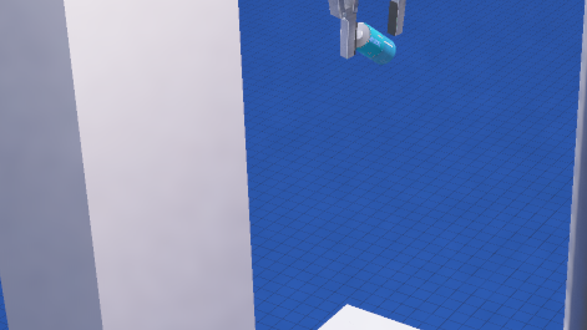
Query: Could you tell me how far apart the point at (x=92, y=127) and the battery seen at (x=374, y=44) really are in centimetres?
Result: Looks like 58 cm.
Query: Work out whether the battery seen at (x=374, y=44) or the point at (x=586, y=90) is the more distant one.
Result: The battery seen at (x=374, y=44) is further away.
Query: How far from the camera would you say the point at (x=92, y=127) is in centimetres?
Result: The point at (x=92, y=127) sits about 162 cm away.
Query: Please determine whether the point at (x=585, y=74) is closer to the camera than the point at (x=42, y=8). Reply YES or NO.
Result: YES
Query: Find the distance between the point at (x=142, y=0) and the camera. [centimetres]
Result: 164 cm, roughly.
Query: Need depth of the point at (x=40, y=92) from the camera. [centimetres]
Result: Around 161 cm.
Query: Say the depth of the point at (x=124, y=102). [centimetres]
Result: The camera is 166 cm from the point at (x=124, y=102).
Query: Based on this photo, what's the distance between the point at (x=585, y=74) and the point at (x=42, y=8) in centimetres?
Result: That's roughly 101 cm.
